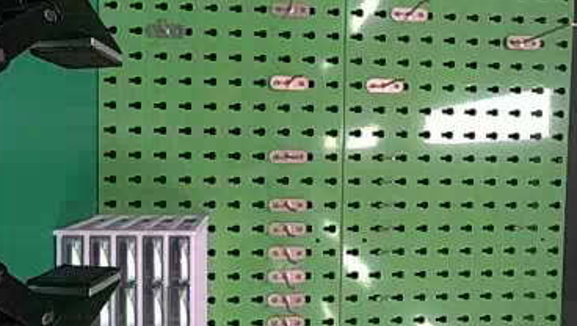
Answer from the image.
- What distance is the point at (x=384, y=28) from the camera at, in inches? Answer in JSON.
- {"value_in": 27.5}
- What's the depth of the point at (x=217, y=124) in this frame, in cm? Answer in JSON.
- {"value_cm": 66.8}
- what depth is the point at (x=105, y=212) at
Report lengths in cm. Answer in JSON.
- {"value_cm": 65.5}
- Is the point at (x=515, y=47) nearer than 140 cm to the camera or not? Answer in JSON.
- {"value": true}
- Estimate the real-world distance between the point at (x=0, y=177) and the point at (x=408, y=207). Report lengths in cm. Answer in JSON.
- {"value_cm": 68.8}
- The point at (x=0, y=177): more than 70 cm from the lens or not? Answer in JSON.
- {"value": false}
